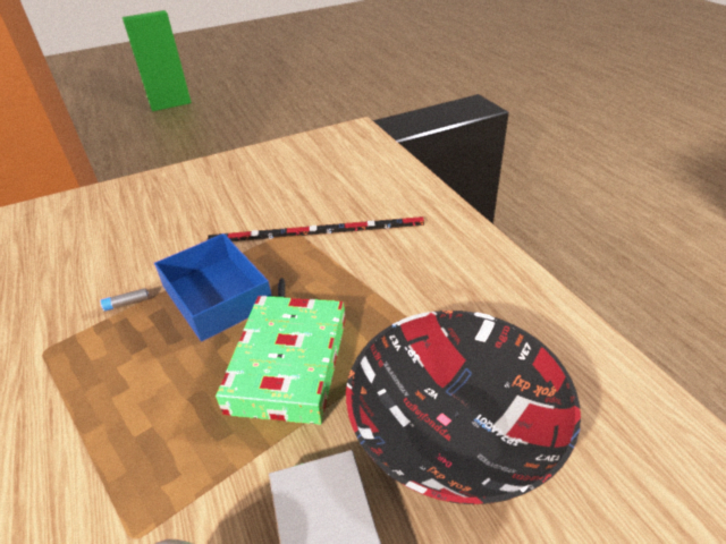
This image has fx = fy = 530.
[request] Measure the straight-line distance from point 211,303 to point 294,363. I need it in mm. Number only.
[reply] 163
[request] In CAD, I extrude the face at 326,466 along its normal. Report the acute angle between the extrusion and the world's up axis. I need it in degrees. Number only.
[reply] 0
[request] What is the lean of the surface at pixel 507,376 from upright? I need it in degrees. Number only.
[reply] 51
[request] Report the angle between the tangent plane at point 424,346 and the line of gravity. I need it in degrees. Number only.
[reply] 47
